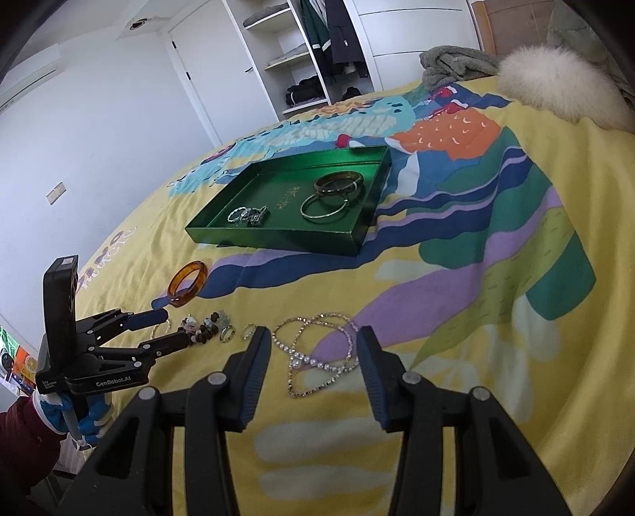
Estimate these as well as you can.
the spot at pixel [434, 399] z distance from camera: 6 centimetres
the spot at pixel [293, 241] distance from viewpoint: 28 centimetres
camera depth of the spot at pixel [374, 443]: 12 centimetres
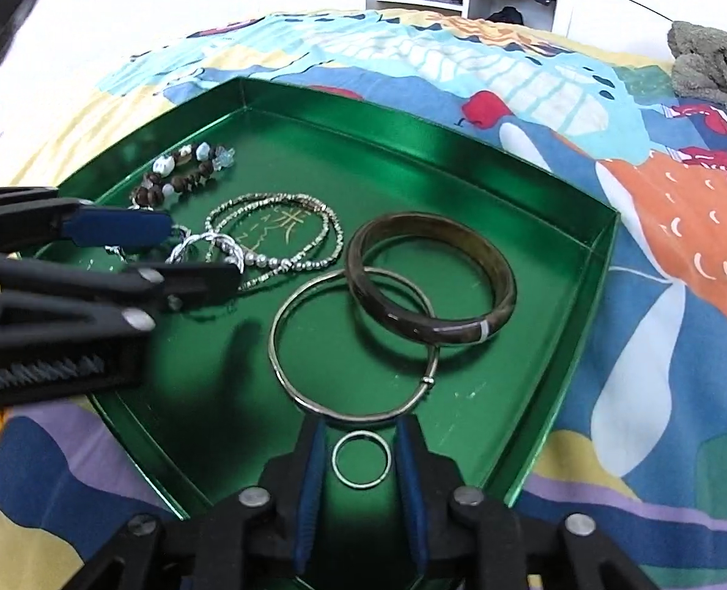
the spot at pixel [575, 286] z distance from camera: 17 centimetres
the spot at pixel [146, 284] distance from viewpoint: 10 centimetres
camera depth of the spot at pixel [268, 328]: 15 centimetres
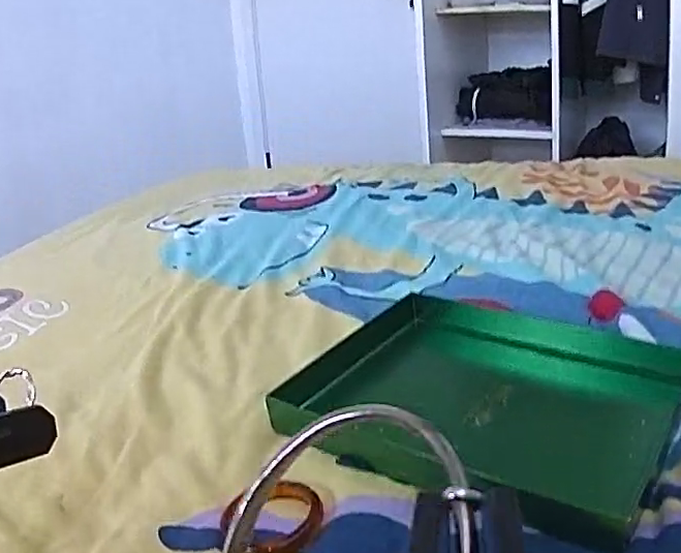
the spot at pixel [452, 155] z distance from camera: 198 centimetres
the spot at pixel [625, 62] distance from viewpoint: 162 centimetres
camera depth of the spot at pixel [210, 44]: 263 centimetres
